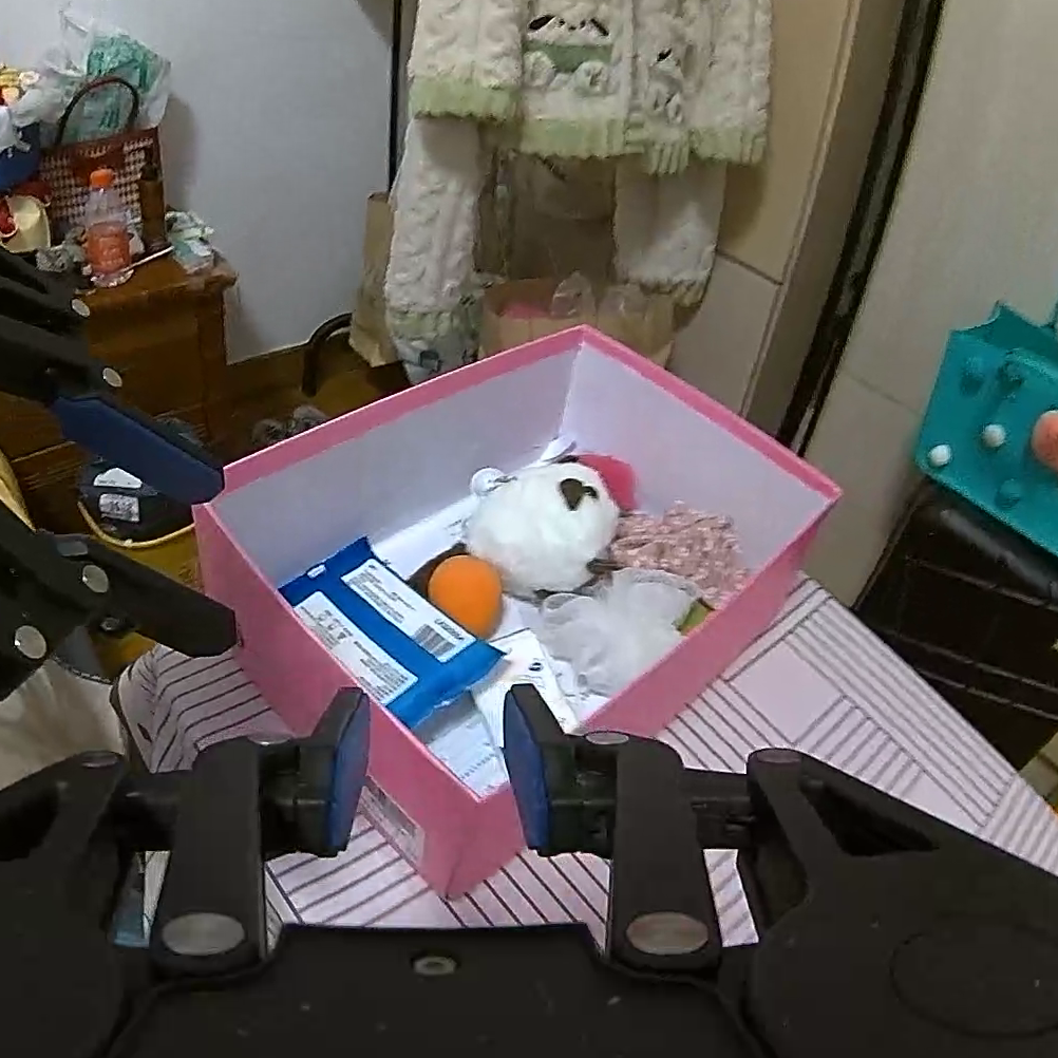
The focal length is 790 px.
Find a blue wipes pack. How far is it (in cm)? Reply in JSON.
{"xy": [393, 634], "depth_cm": 39.1}
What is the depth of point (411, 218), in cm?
98.1
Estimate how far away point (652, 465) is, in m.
0.484
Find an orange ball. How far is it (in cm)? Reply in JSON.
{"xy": [464, 591], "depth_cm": 41.4}
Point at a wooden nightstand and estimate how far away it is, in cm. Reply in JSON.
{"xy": [150, 348], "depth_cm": 105.7}
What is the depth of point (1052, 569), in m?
0.710
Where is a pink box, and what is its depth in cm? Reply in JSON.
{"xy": [424, 781], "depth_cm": 27.0}
